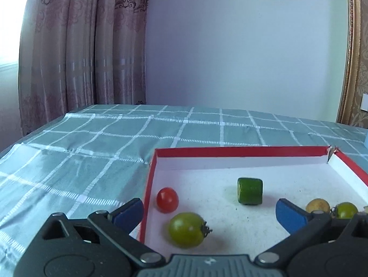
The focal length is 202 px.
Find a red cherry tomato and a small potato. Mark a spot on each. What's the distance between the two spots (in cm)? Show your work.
Red cherry tomato: at (167, 203), depth ≈ 21.1 cm
Small potato: at (318, 205), depth ≈ 20.6 cm
Offset in the image plane ≈ 17.3 cm
Depth offset = 21.1 - 20.6 = 0.5 cm
Total distance = sqrt(offset in the image plane^2 + depth offset^2) = sqrt(17.3^2 + 0.5^2) = 17.3 cm
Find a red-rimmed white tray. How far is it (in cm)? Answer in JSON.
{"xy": [242, 151], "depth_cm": 31.2}
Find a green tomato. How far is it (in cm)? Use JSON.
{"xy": [186, 230], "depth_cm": 16.4}
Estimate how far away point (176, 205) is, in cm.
21.8
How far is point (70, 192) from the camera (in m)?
0.222
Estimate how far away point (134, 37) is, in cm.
109.8
